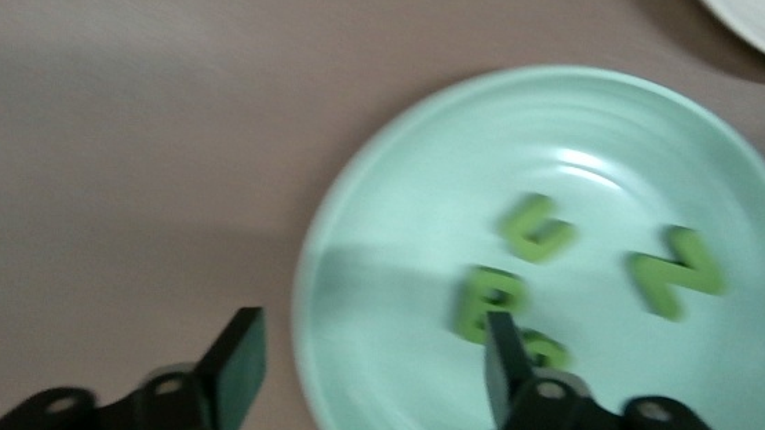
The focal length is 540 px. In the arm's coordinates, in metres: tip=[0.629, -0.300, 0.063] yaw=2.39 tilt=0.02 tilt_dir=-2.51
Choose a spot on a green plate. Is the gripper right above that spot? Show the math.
Green plate: at (631, 160)
Where the gripper would land: (383, 287)
Offset right in the image ≈ 0.102 m
Offset up in the image ≈ 0.052 m
Image right, in the arm's axes = (cos(yaw), sin(yaw)) = (cos(2.39), sin(2.39)) = (-0.731, 0.683)
Image up, in the arm's axes = (-sin(yaw), cos(yaw)) = (-0.683, -0.731)
Move = offset right × image right + offset up × image up = 0.102 × (-0.731, 0.683) + 0.052 × (-0.683, -0.731) = (-0.110, 0.032) m
New position = tip + move = (0.629, -0.300) + (-0.110, 0.032) = (0.519, -0.268) m
Length of the move = √((-0.110)² + 0.032²) = 0.115 m
Lined up (within 0.02 m)? 0.115 ≥ 0.02, so no
